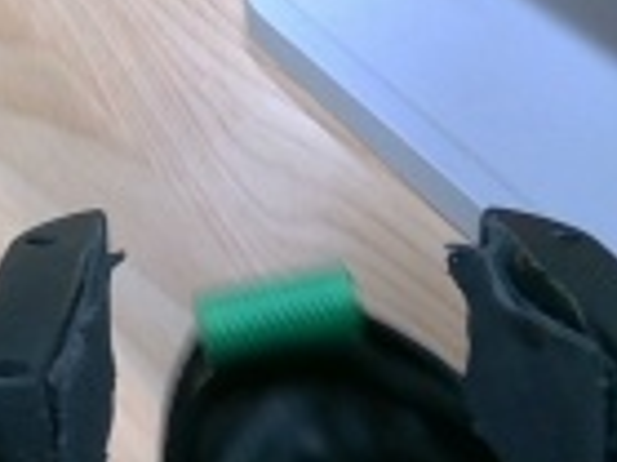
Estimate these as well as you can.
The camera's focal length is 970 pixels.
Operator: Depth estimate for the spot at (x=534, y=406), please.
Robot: 9.1 cm
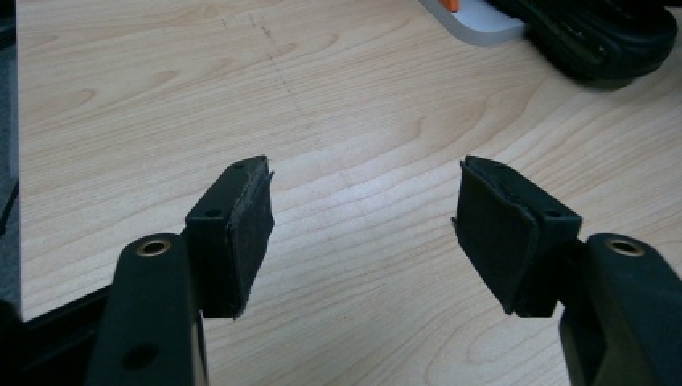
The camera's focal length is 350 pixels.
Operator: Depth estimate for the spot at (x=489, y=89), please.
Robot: 24.5 cm
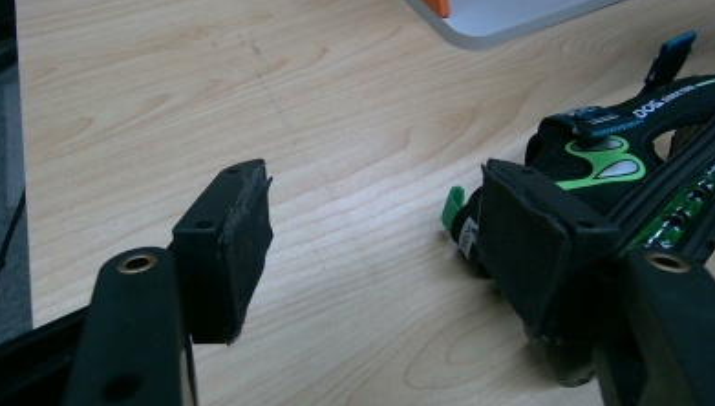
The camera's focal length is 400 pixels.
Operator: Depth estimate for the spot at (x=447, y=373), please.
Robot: 17.8 cm
